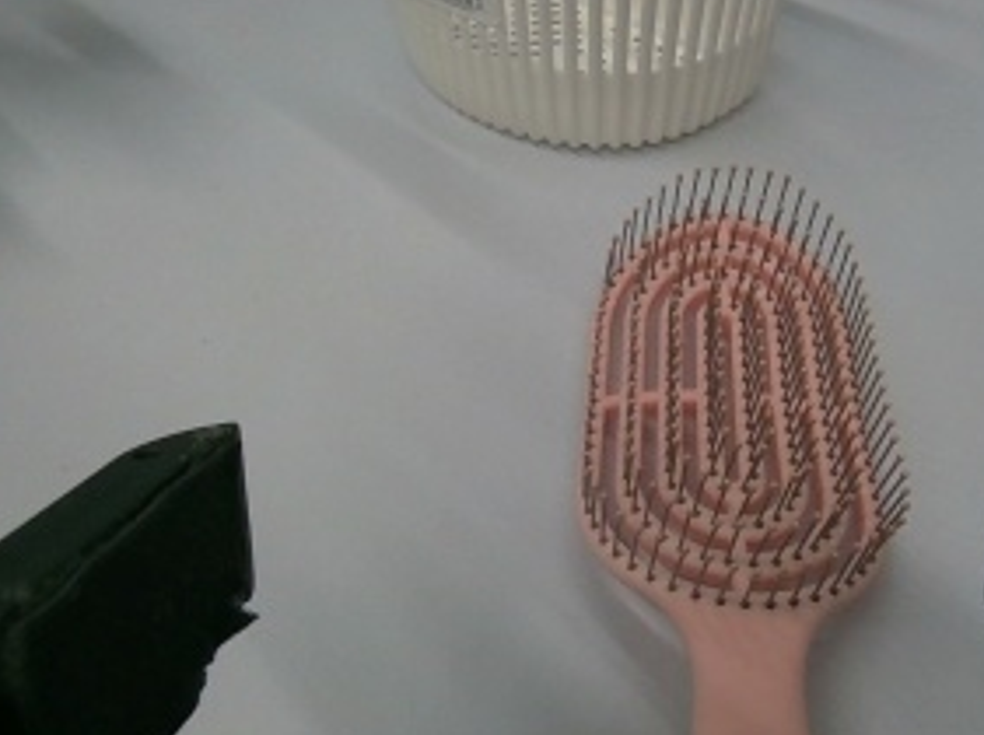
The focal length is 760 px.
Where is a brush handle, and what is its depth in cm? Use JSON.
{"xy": [751, 729], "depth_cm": 13.1}
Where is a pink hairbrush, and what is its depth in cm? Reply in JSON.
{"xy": [747, 491], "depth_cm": 16.8}
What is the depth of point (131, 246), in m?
0.253
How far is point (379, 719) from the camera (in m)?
0.158
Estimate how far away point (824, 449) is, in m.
0.180
